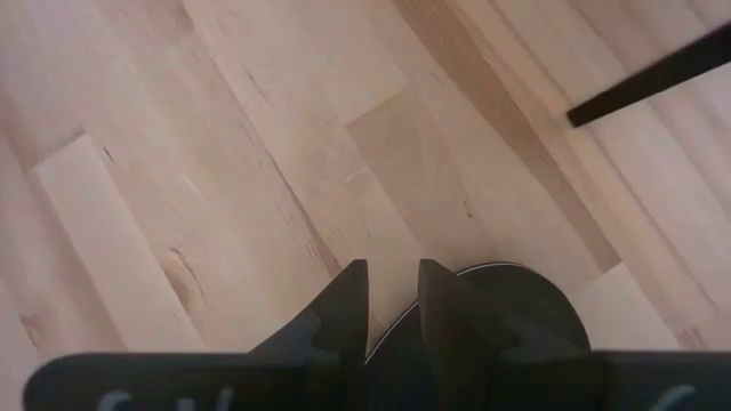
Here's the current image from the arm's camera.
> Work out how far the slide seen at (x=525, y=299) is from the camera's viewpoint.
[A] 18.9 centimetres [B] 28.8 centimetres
A
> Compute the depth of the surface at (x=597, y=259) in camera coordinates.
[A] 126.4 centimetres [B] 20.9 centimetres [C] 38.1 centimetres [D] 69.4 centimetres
B
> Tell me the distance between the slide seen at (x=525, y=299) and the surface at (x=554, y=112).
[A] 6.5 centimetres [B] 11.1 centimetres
B
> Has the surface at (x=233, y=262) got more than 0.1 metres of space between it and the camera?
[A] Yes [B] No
A
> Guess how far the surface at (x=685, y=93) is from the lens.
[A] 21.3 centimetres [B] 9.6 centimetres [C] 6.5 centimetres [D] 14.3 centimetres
A
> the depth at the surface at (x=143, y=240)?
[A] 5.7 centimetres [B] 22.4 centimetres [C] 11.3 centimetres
B
